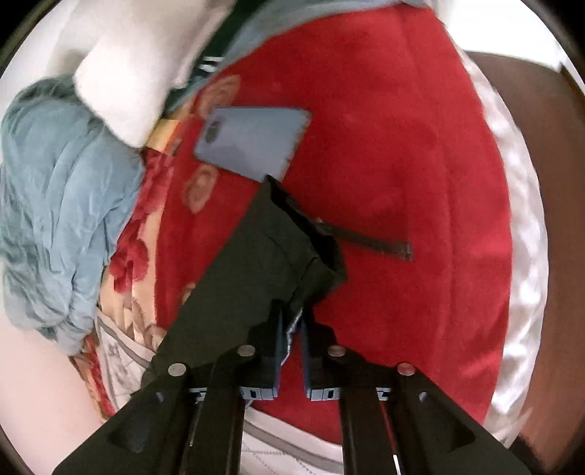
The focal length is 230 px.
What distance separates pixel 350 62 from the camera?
13.5cm

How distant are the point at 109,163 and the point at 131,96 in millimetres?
102

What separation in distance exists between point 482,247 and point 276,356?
0.119m

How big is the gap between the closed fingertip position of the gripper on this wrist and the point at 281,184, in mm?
82

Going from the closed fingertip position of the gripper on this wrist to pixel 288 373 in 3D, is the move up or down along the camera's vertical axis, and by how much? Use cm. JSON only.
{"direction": "down", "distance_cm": 5.1}

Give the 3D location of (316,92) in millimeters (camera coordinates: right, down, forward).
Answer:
(18, -122, 146)

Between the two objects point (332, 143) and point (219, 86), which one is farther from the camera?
point (219, 86)

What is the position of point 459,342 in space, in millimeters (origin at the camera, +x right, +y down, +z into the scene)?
(93, 54, 91)

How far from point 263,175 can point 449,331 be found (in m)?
0.159

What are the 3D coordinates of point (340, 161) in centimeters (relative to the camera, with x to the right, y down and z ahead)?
(3.0, -5.4, 13.3)

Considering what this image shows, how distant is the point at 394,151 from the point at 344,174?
0.118 ft

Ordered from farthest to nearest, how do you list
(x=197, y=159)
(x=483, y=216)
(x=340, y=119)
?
(x=197, y=159), (x=340, y=119), (x=483, y=216)

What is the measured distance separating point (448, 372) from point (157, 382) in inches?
5.58

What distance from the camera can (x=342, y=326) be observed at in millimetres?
123

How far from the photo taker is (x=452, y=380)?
8.7 centimetres

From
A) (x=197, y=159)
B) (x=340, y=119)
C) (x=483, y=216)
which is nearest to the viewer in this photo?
(x=483, y=216)

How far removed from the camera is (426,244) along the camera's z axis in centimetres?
10.7

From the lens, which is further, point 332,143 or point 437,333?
point 332,143

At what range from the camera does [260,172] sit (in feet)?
0.523

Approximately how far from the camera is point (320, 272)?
10.8 centimetres

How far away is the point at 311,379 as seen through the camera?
0.069 metres

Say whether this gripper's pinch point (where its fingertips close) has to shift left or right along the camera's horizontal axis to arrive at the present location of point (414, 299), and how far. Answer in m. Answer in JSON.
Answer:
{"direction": "right", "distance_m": 0.065}

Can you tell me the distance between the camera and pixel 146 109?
221 millimetres

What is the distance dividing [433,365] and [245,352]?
4.06 inches

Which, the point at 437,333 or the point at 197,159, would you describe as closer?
the point at 437,333

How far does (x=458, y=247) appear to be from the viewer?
9.8cm

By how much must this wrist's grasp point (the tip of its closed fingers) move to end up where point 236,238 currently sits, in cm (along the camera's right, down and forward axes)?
(-4.1, -4.2, 2.3)
